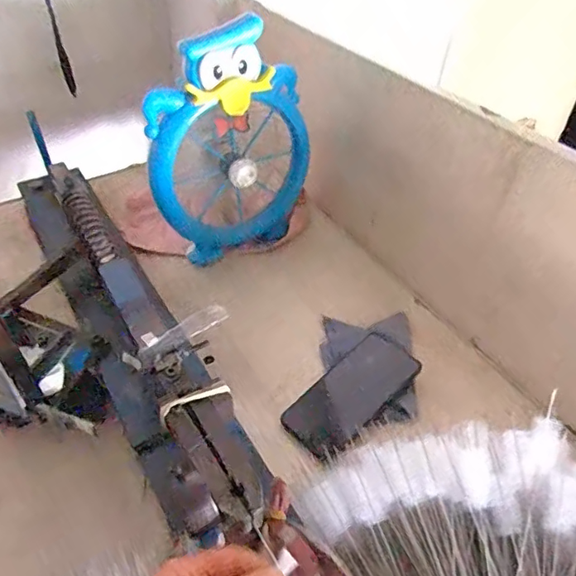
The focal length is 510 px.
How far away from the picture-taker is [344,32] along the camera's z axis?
4.587ft

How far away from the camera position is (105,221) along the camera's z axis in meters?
0.65

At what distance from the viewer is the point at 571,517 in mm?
363

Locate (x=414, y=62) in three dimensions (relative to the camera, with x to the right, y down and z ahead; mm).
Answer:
(399, -713, 1627)

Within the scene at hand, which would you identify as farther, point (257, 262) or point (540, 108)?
point (540, 108)

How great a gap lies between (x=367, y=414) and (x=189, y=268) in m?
0.35

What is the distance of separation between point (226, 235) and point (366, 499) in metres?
0.45

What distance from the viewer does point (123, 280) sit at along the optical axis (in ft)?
2.26

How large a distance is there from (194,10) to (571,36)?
1367 mm

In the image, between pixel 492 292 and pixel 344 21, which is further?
pixel 344 21

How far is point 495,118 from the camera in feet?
1.70

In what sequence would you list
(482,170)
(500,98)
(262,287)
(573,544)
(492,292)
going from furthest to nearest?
(500,98) > (262,287) > (492,292) > (482,170) > (573,544)

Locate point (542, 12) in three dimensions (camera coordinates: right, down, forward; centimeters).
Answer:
(84.5, -91.6, 170.8)

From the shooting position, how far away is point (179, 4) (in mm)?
1221

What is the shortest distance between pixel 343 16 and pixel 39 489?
1307 mm

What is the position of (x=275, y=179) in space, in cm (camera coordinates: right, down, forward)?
(-2.2, -18.3, 86.6)

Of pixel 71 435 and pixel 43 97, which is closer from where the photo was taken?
pixel 71 435

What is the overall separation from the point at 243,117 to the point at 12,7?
0.69m

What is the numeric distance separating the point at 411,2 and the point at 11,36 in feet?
3.47

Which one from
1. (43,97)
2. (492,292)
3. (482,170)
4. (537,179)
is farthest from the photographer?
(43,97)

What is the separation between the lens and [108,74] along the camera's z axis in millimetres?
1336

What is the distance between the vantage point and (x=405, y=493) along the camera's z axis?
1.332ft

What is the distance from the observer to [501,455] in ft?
1.24
